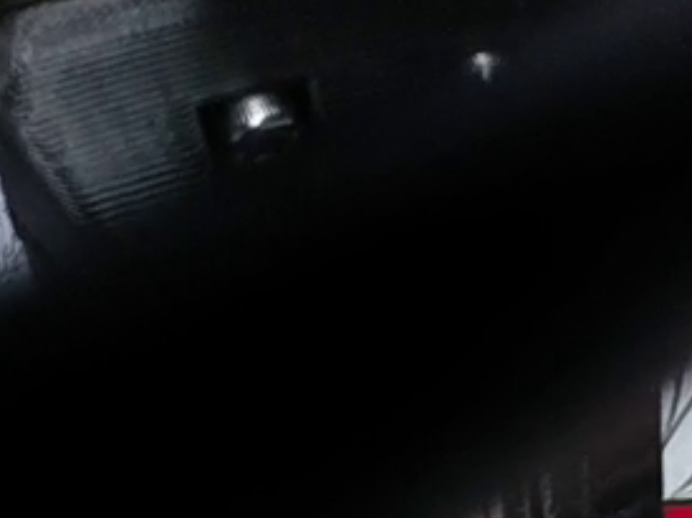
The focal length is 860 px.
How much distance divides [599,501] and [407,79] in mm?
41

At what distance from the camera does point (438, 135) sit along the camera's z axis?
0.08 m

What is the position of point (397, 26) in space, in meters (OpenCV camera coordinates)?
(0.004, -0.020, 0.071)

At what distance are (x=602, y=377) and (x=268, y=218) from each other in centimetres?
3.4

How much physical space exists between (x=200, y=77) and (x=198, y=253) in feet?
0.04

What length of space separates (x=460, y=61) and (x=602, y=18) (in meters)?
0.02

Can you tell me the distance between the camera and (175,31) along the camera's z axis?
0.216ft

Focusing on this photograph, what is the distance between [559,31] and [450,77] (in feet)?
0.04

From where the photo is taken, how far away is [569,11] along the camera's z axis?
0.252 feet

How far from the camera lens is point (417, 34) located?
2.83 inches

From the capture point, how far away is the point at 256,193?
0.224ft

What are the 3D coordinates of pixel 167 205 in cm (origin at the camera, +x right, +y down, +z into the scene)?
(-1.3, -0.4, 6.4)

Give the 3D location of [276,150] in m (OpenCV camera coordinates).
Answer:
(-0.006, -0.009, 0.069)

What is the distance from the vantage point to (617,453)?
7.5 centimetres

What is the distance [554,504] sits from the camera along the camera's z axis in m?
0.07

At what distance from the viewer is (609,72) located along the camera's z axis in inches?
3.07

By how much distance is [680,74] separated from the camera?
0.266 feet

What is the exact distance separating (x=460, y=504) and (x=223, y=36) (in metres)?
0.04
